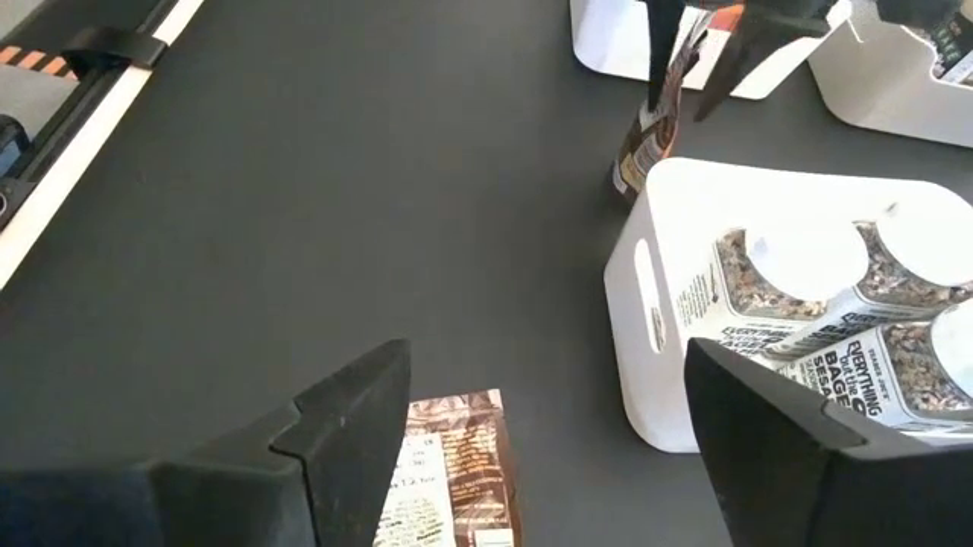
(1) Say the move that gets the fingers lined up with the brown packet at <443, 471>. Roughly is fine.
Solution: The move is 3cm to the left and 11cm down.
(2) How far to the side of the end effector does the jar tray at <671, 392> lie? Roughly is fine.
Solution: Probably 7cm to the right.
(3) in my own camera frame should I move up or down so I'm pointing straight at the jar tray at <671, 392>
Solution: It's down.
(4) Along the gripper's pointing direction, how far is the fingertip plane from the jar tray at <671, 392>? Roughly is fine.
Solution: About 9cm, forward only.
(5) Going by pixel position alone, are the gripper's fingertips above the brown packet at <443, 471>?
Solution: Yes.
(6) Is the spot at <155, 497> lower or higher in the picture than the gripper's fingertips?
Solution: In the picture, the spot at <155, 497> appears lower than the gripper's fingertips.
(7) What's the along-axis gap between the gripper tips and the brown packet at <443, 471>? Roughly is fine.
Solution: 9cm or so.
